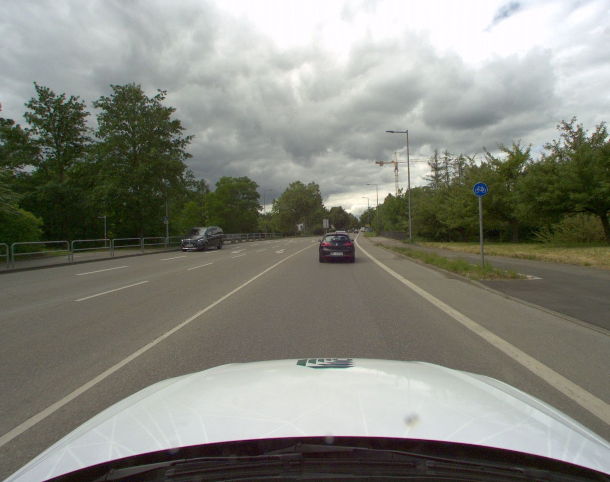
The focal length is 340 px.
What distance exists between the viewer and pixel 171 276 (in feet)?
38.2

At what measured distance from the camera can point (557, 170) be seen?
1619 cm

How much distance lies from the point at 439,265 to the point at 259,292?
7229 mm

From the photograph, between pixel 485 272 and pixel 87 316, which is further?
pixel 485 272

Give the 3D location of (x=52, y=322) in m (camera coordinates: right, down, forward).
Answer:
(-4.24, 1.35, 6.06)

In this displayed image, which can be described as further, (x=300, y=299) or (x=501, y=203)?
(x=501, y=203)

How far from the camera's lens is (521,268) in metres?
10.8

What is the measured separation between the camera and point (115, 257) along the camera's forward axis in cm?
2027

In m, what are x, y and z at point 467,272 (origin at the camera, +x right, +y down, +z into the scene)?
(4.90, 0.92, 10.09)

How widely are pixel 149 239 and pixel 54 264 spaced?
21.6 meters

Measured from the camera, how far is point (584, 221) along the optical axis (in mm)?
32204

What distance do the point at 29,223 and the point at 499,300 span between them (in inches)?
885

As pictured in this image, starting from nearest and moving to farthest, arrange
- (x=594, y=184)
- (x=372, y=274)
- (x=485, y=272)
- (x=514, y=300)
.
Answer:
(x=514, y=300) → (x=485, y=272) → (x=372, y=274) → (x=594, y=184)

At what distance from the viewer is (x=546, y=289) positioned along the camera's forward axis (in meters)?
7.72

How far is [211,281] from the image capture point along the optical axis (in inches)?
414

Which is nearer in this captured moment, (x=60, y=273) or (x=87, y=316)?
(x=87, y=316)

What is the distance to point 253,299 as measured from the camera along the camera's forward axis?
25.0 ft

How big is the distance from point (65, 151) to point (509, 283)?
3839 centimetres

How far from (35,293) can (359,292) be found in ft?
26.4

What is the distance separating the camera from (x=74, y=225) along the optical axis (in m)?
37.4

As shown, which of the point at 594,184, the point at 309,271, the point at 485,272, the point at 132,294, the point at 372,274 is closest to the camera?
the point at 132,294

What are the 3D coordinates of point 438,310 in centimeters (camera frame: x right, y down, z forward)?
(246, 124, 623)

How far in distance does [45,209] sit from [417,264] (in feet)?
116
